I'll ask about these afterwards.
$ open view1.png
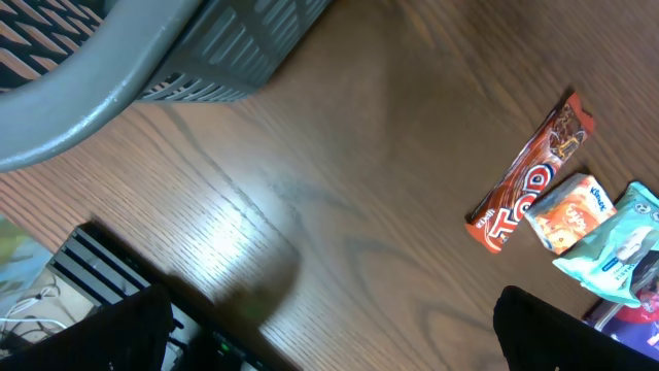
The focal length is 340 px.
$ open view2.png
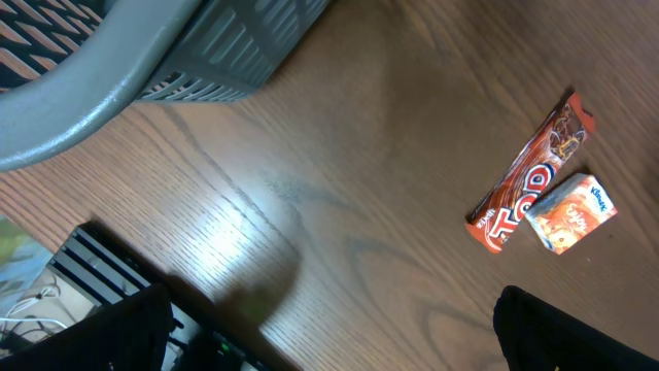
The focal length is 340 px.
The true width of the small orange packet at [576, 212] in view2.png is 5.3 cm.
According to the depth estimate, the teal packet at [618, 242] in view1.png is 33.4 cm from the camera.
